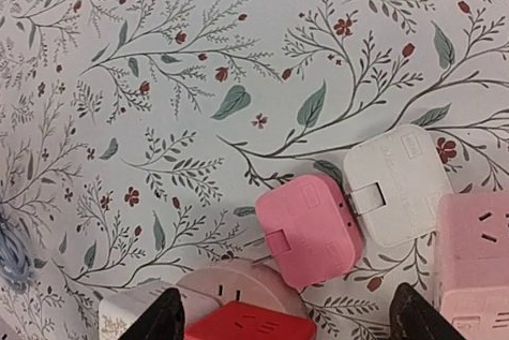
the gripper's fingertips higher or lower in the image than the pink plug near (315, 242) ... lower
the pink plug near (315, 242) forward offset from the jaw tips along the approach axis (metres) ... 0.095
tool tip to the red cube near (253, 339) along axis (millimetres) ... 35
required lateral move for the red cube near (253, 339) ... left
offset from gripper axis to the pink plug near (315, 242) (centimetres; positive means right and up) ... 1.9, -6.8
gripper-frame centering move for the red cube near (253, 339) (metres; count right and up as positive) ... -0.015, -0.078
